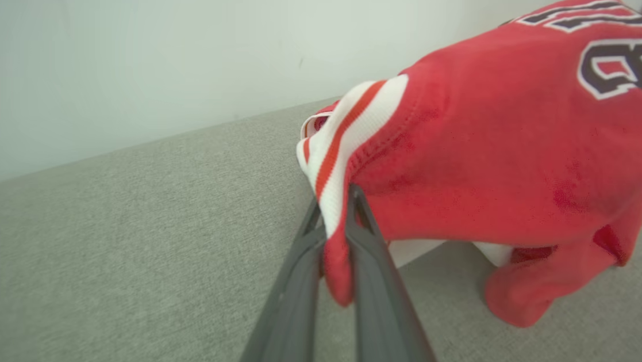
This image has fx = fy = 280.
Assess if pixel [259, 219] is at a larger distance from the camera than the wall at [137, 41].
no
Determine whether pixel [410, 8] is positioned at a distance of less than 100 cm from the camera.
yes
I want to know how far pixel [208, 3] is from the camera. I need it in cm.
36.8 cm
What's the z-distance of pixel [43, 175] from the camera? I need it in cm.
24.6 cm
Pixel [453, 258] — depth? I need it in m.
0.168 m
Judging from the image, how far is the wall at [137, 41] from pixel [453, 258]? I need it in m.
0.434 m
